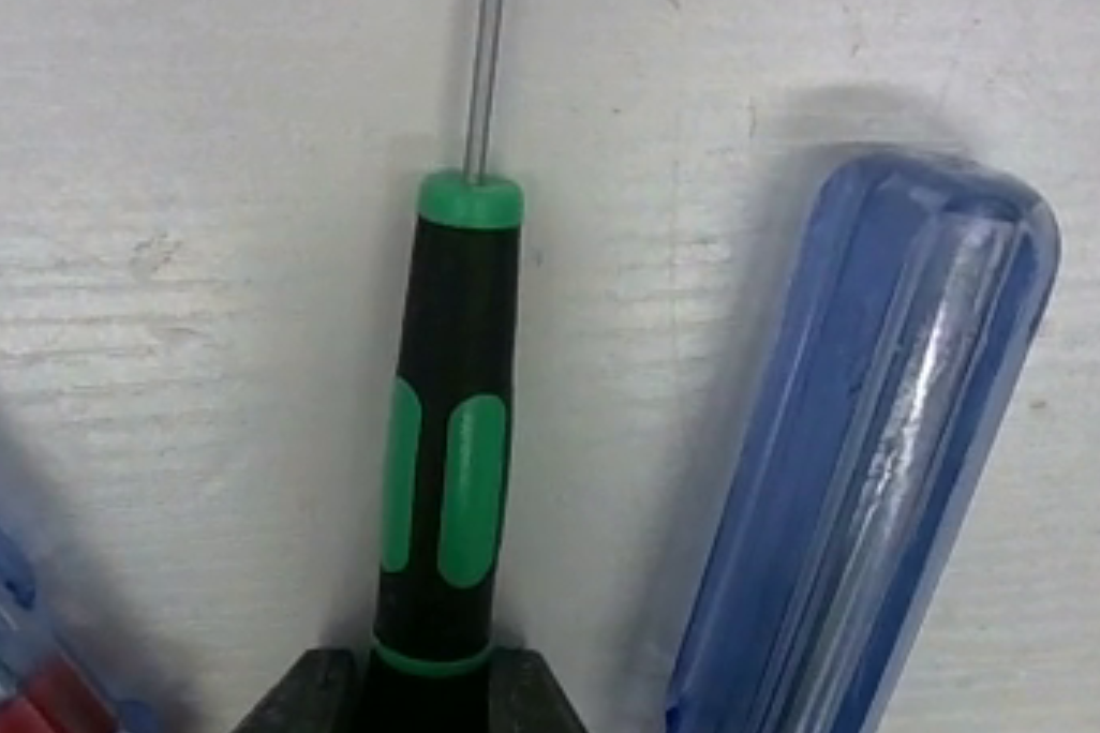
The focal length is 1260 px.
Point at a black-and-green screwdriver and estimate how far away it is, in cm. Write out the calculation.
Position in the image: (419, 731)
Edge pixels: (397, 374), (509, 382)
Apparent size = sqrt((509 - 397)**2 + (382 - 374)**2) = 112 px
Actual size ~ 1.1 cm
Depth = focal length * actual size / apparent size = 1260 * 1.1 / 112 = 12.4 cm
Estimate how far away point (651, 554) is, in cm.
14.1
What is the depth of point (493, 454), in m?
0.125
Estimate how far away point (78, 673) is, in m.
0.139
